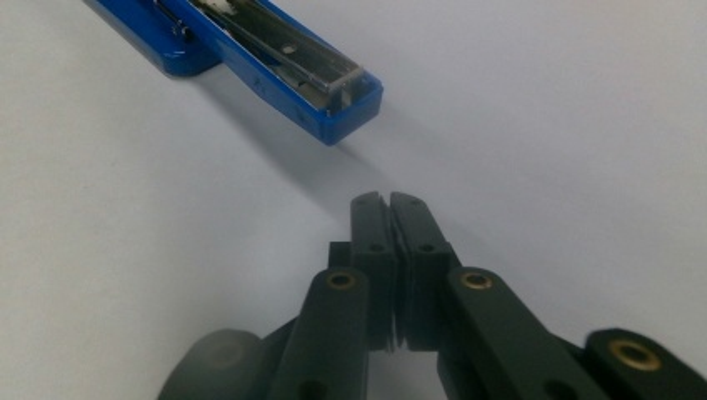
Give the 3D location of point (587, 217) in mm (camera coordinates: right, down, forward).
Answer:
(84, 6, 129)

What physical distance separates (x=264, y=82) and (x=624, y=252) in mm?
133

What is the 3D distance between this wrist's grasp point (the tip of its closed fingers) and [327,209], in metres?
0.022

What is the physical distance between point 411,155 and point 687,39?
6.64 inches

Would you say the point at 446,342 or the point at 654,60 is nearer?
the point at 446,342

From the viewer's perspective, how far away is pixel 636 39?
0.601 feet

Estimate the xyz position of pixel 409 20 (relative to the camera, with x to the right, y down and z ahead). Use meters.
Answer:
(0.028, -0.090, 0.182)

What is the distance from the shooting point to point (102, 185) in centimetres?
12.6

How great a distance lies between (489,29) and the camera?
7.15 inches

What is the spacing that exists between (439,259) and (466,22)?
15.5 centimetres

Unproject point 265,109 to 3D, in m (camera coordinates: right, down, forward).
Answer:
(-0.035, -0.037, 0.148)

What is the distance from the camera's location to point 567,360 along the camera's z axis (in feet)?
0.159

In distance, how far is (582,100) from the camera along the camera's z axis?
15.9cm

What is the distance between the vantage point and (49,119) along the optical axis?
0.140 meters

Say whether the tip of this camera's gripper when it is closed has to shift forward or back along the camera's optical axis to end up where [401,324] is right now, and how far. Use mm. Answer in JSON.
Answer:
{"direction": "back", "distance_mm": 31}

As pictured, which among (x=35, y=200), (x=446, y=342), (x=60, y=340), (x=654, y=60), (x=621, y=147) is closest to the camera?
(x=446, y=342)

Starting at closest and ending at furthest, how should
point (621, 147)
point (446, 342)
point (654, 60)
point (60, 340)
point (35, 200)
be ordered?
point (446, 342) → point (60, 340) → point (35, 200) → point (621, 147) → point (654, 60)

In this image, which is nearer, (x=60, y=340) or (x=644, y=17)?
(x=60, y=340)

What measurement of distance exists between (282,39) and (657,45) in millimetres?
190

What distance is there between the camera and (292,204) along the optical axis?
12.6 cm

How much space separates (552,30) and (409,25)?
0.243 feet

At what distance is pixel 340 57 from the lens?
0.108 metres

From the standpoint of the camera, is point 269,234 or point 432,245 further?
point 269,234

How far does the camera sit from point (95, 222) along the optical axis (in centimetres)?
11.9

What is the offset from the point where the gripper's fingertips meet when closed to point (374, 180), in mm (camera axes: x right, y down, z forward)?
(-1, -13, 20)

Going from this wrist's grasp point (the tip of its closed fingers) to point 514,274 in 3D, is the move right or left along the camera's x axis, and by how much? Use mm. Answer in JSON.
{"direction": "right", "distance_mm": 44}

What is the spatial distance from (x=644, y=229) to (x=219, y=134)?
0.160 metres
